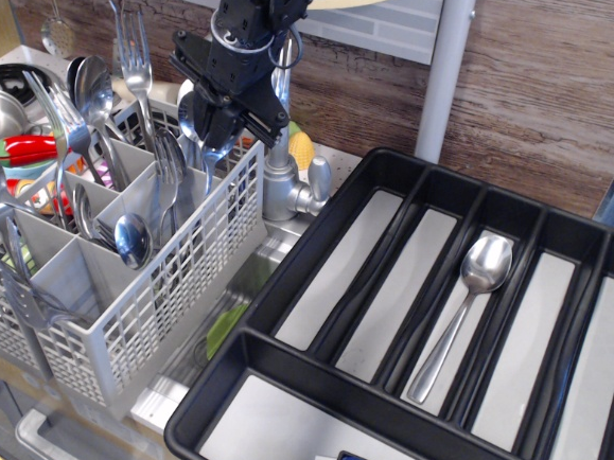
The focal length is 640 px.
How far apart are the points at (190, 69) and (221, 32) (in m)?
0.070
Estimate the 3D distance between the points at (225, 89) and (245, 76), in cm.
1.9
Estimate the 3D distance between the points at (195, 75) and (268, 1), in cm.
10.2
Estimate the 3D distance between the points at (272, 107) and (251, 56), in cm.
4.0
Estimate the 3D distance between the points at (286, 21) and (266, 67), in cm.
5.3
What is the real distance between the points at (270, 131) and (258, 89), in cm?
3.0
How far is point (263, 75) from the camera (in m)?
0.446
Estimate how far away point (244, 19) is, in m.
0.381
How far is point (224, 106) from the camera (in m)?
0.456
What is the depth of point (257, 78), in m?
0.440
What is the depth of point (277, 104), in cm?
43.6
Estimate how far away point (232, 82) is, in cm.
42.3
